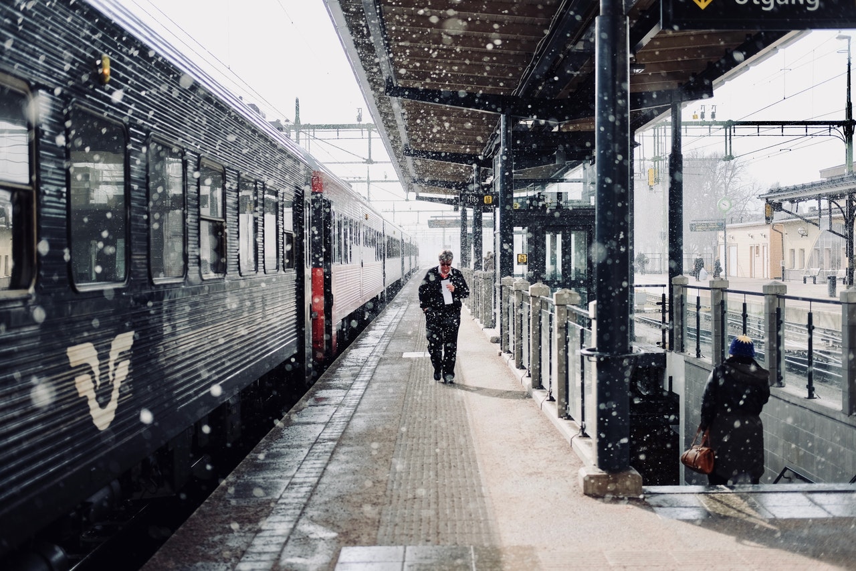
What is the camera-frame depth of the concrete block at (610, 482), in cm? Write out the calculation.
Edge pixels: (579, 481), (642, 482)
True span parallel to the image plane ≈ 39.5 cm
Apparent span = √((642 - 579)² + (482 - 481)²) = 63 px
Focal length ≈ 740 px
Distance from the camera = focal length · true span / apparent span = 740 · 39.5 / 63 = 464.0 cm
